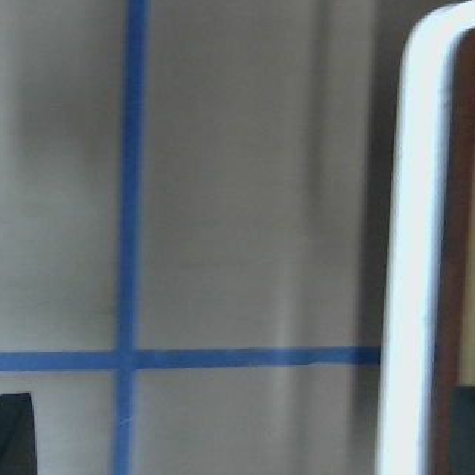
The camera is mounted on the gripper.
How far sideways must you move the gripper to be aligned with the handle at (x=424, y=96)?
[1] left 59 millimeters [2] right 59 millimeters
2
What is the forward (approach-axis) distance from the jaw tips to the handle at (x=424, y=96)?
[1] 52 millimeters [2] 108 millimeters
1
